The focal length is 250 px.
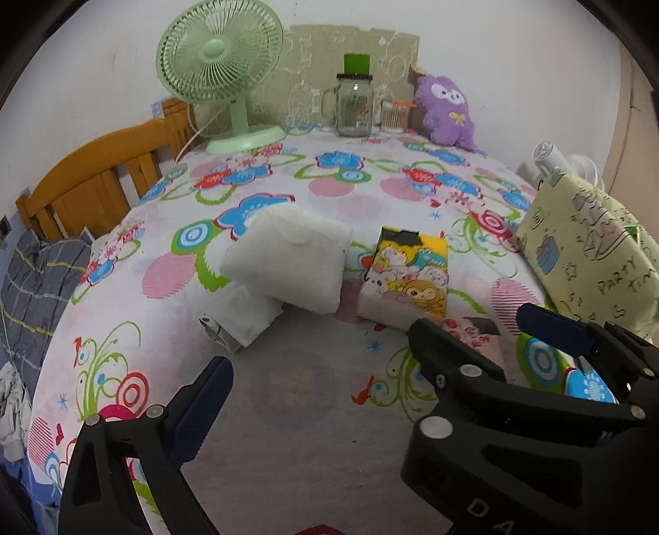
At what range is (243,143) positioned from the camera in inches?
15.94

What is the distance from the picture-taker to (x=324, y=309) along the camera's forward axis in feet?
0.465

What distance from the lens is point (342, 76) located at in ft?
1.198

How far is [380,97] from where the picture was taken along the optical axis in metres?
0.504

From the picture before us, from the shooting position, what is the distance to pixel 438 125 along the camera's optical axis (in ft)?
1.452

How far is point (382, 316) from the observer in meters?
0.145

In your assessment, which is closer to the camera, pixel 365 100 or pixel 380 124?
pixel 365 100

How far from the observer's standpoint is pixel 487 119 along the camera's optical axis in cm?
53.2

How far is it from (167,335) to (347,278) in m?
0.136

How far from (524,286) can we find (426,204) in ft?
0.461

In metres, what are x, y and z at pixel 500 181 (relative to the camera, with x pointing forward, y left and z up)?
(0.347, -0.298, 0.189)

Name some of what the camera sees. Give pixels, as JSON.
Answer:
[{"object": "green fan", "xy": [219, 62]}]

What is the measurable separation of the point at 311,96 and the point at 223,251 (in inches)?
20.63

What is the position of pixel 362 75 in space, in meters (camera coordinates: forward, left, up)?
(0.362, -0.059, 0.412)

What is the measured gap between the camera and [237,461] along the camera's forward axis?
9.8 cm

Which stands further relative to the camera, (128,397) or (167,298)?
(167,298)

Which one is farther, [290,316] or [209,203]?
[209,203]

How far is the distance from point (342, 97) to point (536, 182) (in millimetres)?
831
